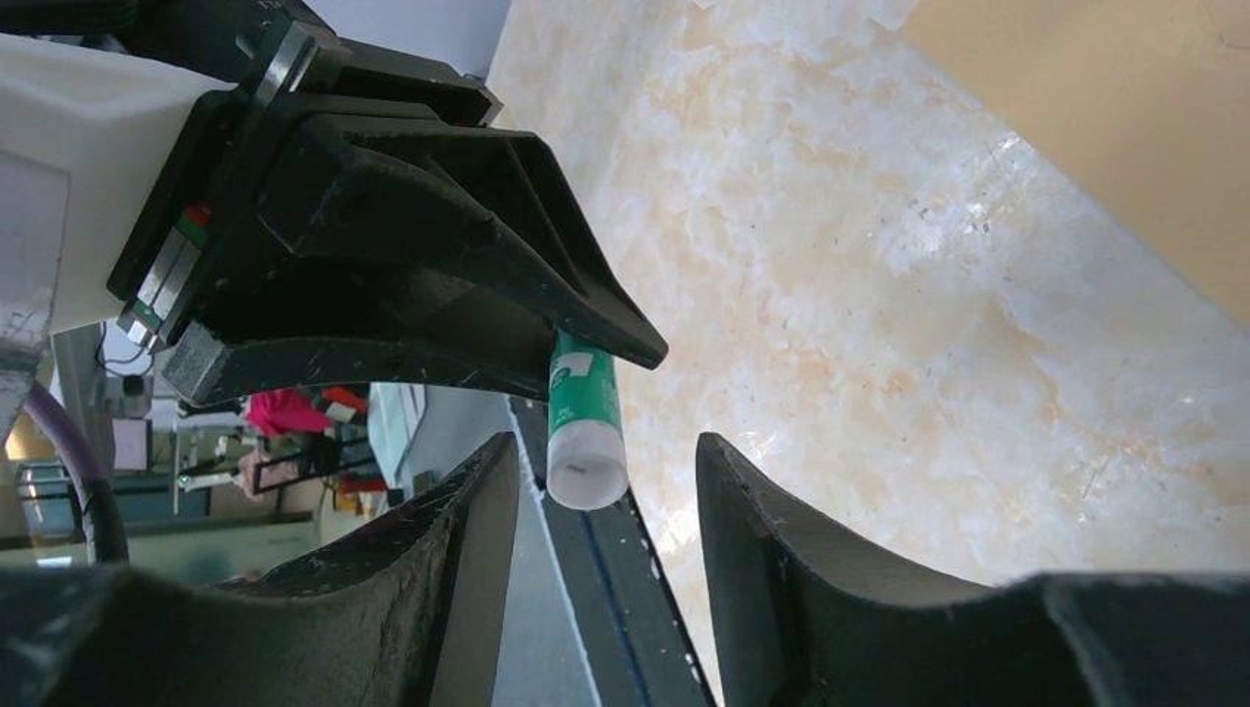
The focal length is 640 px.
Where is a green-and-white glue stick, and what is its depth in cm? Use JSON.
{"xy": [587, 479], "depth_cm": 15.3}
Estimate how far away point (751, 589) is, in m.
0.089
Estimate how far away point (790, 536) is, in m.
0.086
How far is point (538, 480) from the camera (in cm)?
55.5
